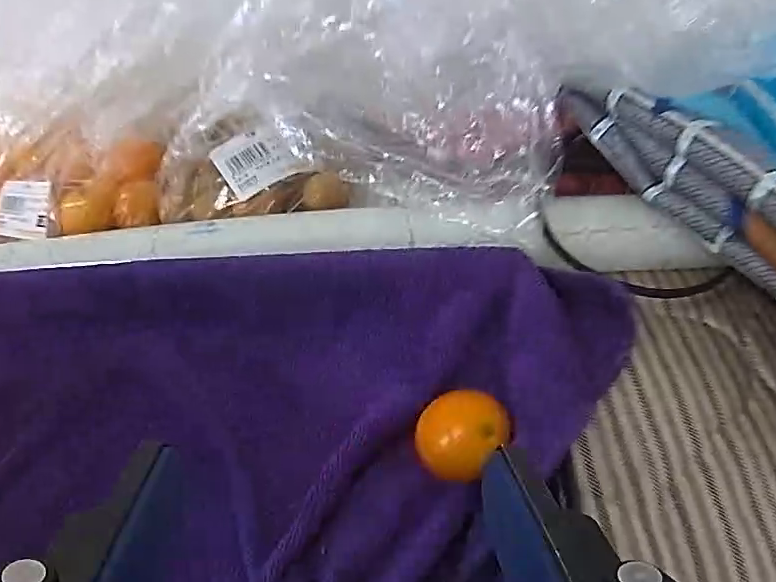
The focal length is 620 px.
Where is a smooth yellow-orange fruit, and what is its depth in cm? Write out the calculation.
Pixel: (460, 426)
Edge pixels: (428, 470), (490, 397)
Size in the image = √((490 − 428)² + (470 − 397)²) = 96 px
Actual size ≈ 3.2 cm
Distance = focal length × actual size ÷ size in the image = 620 × 3.2 ÷ 96 = 20.7 cm
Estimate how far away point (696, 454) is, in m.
0.20
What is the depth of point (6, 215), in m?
0.35
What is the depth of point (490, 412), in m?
0.20
